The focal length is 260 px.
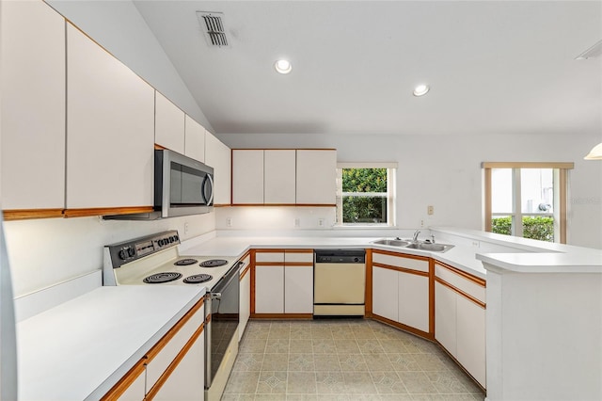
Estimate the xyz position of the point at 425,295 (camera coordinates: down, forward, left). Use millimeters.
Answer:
(914, 2496, -1205)

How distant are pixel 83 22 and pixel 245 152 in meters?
1.85

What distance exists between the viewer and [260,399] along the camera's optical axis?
177 cm

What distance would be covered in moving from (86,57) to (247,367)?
2.23 metres

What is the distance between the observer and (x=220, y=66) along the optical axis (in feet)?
7.83

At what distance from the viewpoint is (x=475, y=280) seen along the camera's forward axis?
1.84 m

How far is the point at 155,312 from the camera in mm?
1128

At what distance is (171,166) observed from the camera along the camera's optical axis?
58.5 inches

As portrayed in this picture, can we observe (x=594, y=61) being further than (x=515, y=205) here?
No

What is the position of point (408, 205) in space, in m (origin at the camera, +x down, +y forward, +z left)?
(0.07, 3.46, -1.44)

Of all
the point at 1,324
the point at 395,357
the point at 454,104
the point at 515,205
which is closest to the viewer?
the point at 1,324

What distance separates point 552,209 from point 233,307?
4.31 metres

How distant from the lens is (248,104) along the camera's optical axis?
2.90 metres

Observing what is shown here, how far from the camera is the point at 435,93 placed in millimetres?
2705

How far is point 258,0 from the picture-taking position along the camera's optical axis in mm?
1842

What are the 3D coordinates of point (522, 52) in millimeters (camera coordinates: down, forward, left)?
(-1260, 2195, -1884)

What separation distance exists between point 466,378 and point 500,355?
2.45 ft

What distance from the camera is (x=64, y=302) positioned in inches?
47.9

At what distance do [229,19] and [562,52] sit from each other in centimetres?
277

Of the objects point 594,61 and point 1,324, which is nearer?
point 1,324

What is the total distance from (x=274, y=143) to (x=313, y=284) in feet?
6.19

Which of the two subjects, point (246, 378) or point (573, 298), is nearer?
point (573, 298)

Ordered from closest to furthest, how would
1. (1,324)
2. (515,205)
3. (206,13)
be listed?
(1,324), (206,13), (515,205)
